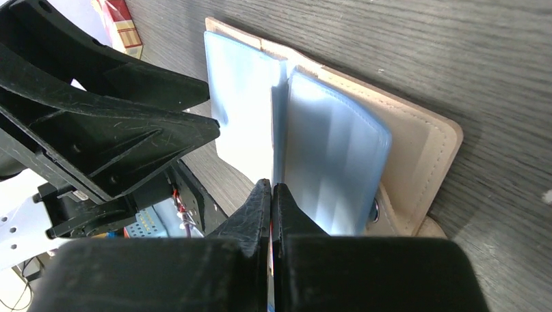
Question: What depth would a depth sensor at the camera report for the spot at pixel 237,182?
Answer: 258 mm.

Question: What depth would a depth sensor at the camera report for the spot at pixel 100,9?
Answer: 365 mm.

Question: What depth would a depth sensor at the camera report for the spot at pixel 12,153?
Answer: 155 mm.

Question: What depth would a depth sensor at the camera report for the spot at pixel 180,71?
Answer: 275 mm.

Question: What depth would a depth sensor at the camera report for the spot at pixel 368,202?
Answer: 112 mm.

